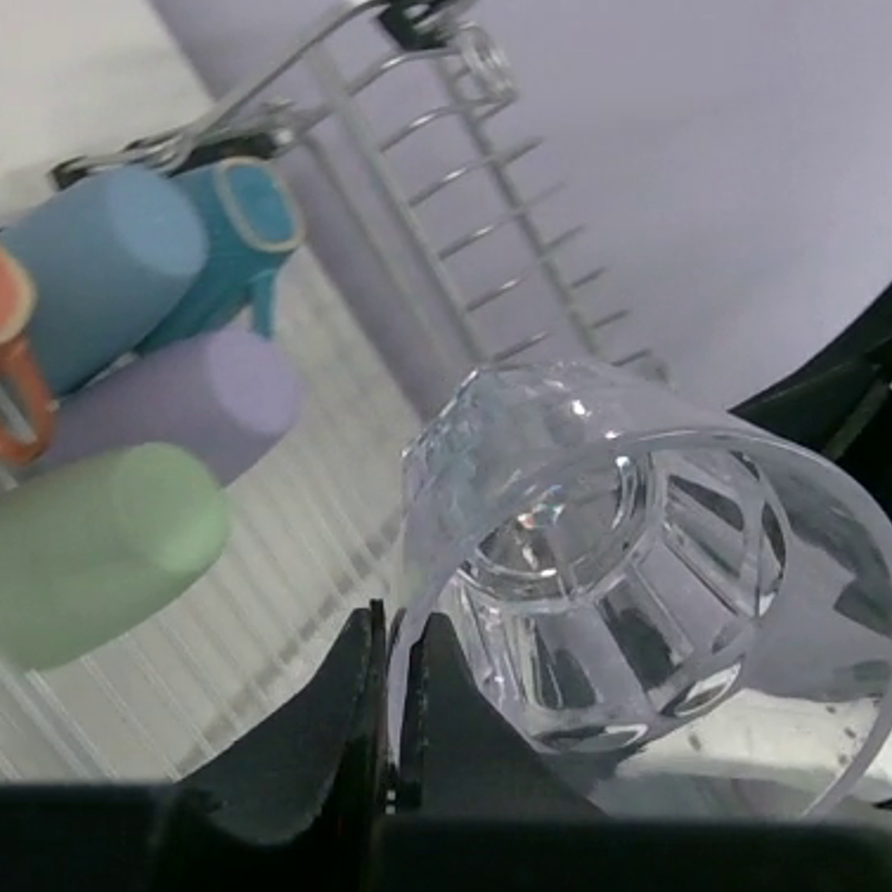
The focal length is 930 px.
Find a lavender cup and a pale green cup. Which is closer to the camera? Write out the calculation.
Lavender cup: pixel (218, 393), depth ≈ 38.9 cm
Pale green cup: pixel (98, 543), depth ≈ 33.0 cm
Compare the depths: 33.0 < 38.9
Closer to the camera: pale green cup
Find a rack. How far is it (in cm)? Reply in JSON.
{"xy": [145, 708], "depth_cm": 48.6}
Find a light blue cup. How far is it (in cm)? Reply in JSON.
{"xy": [112, 247], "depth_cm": 37.5}
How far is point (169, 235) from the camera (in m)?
0.394
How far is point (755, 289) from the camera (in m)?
0.700
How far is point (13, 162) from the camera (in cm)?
53.5
